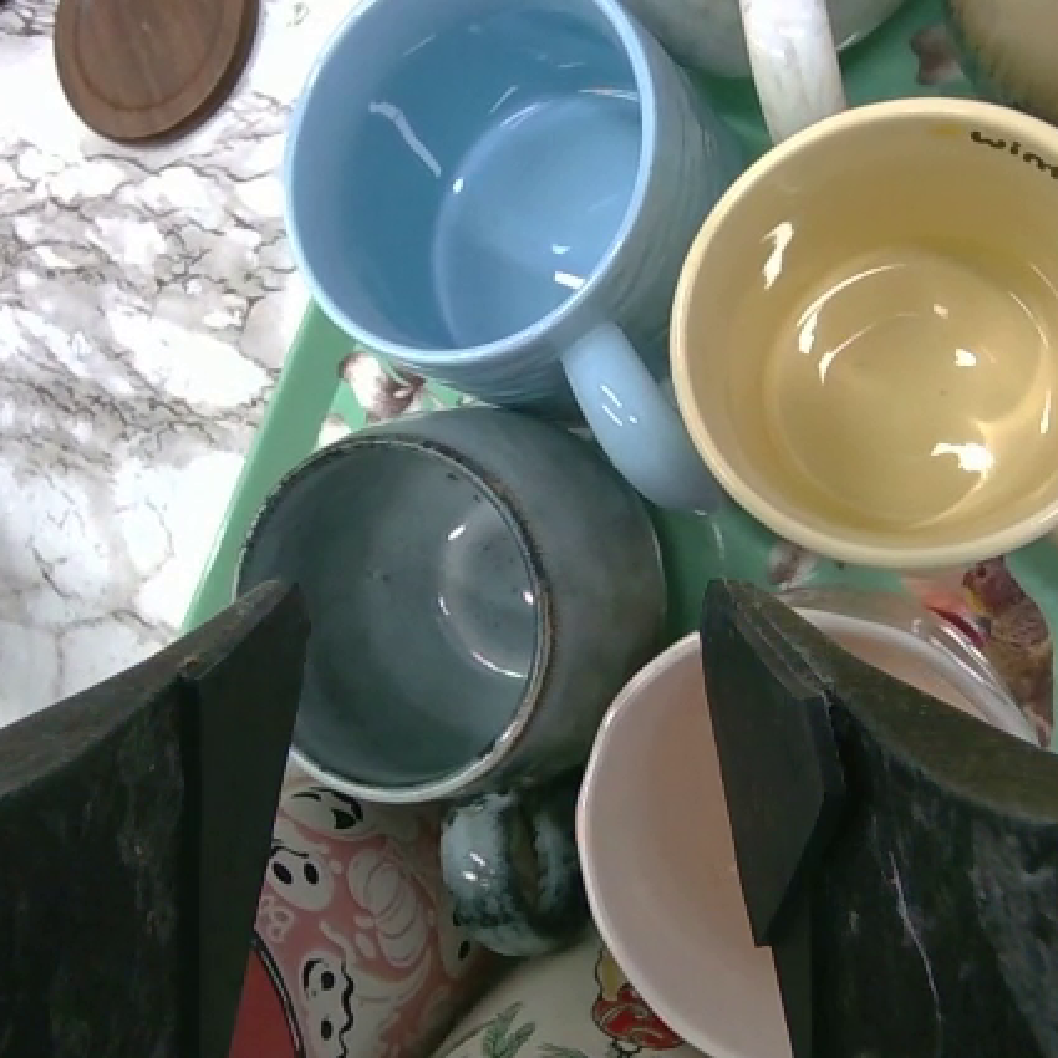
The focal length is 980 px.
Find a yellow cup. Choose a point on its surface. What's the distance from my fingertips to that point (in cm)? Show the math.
Where the fingertips would meet: at (502, 598), depth ≈ 14.9 cm
Yellow cup: at (917, 337), depth ≈ 25.0 cm
Forward = object depth − fingertip depth = 25.0 − 14.9 = 10.1 cm
Right of the fingertips ≈ 10.1 cm
Down from the fingertips ≈ -5.4 cm
Total distance = √(forward² + right² + down²) = √(10.1² + 10.1² + (-5.4)²) = 15.3 cm
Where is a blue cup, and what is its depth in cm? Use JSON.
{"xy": [481, 175], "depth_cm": 28.8}
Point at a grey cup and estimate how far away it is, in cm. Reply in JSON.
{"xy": [444, 586], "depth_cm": 29.2}
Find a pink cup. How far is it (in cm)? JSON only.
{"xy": [680, 872], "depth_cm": 20.2}
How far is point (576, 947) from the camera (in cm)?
22.0
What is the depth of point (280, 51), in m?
0.34
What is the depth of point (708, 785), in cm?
20.9
